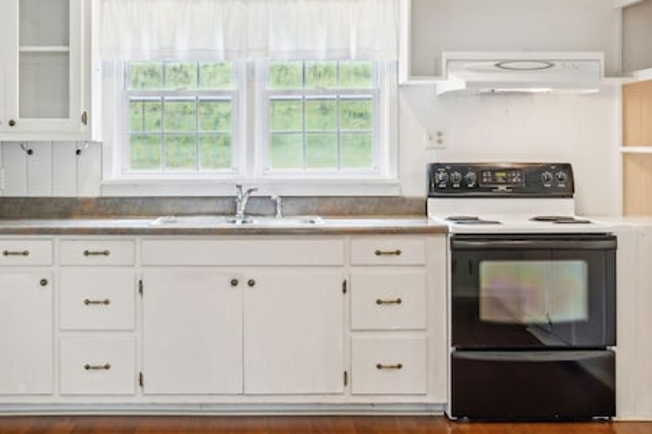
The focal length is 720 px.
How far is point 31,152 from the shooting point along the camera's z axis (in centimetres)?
370

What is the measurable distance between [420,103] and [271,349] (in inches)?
60.1

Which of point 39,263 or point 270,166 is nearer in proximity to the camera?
point 39,263

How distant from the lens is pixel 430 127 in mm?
3881

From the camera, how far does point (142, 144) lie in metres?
3.87

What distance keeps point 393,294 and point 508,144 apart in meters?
1.12

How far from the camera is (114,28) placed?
3.67m

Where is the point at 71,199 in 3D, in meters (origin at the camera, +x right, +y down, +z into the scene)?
(-1.35, -0.09, 3.74)

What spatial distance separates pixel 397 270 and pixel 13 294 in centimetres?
177

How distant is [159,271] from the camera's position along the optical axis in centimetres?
329

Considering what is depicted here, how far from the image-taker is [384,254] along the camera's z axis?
337 centimetres

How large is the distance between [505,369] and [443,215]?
2.80 feet

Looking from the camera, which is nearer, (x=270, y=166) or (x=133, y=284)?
(x=133, y=284)

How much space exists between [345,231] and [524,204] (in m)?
1.08

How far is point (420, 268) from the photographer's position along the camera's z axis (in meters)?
3.39

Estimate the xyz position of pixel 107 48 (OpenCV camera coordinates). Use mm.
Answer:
(-1139, -880, 3665)

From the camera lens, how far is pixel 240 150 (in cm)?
387

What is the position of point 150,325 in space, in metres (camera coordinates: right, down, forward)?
(-0.81, 0.50, 3.30)

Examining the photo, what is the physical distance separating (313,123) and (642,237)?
1.70 metres

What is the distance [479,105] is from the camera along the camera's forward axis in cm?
389
